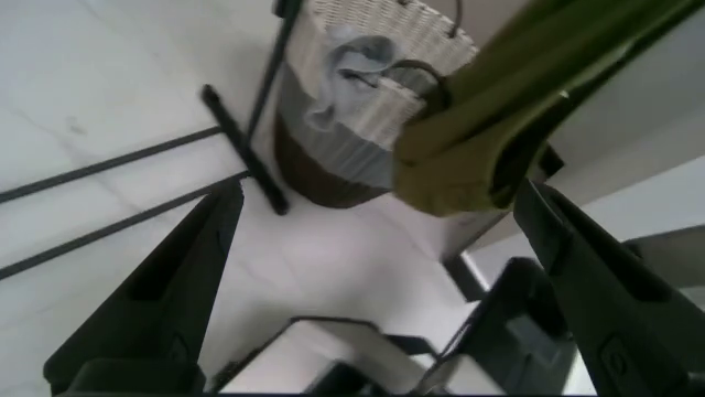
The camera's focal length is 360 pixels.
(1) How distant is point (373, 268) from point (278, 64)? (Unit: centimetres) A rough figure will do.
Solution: Roughly 58 cm
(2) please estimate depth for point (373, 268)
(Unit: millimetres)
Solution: Roughly 997 mm
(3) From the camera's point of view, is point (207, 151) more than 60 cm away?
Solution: Yep
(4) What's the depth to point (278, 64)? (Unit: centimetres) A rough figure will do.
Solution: Roughly 68 cm
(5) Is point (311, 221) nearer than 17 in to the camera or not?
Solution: Nope
